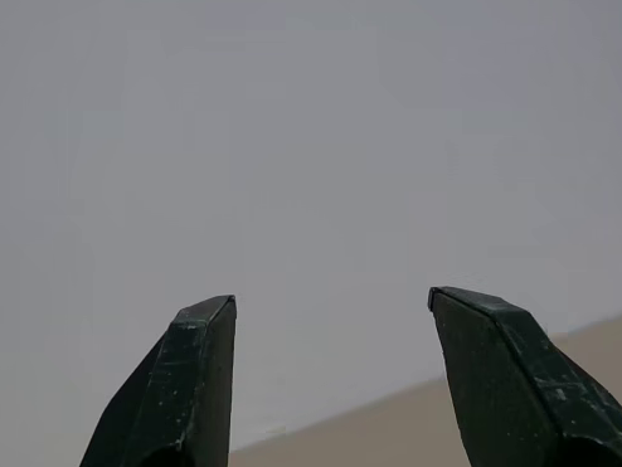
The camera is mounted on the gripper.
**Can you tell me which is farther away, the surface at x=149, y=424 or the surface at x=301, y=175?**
surface at x=301, y=175

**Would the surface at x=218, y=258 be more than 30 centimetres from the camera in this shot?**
yes

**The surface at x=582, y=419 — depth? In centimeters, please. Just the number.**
6.2

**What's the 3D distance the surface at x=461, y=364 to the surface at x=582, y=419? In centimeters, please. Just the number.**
2.8

